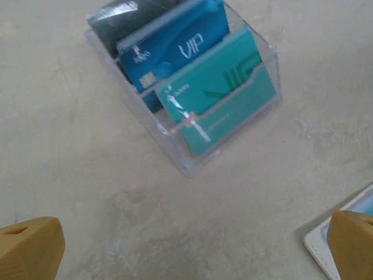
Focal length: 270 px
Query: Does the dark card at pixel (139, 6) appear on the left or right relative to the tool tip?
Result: left
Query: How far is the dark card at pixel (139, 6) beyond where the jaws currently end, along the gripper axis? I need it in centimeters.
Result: 15
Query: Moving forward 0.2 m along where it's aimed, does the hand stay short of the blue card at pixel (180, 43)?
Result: no
